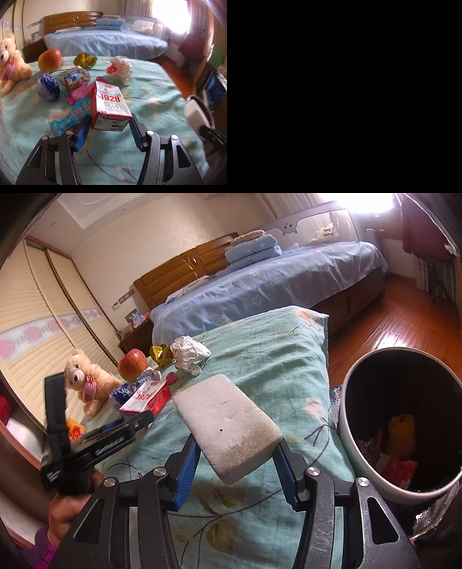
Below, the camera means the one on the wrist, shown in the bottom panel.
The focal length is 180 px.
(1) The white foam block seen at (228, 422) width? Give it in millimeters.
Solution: approx. 45 millimeters
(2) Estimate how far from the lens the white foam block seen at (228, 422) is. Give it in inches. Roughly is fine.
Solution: approx. 4 inches
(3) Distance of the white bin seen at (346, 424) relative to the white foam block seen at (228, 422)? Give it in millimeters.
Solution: approx. 113 millimeters
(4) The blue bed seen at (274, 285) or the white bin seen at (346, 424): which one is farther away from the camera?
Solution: the blue bed
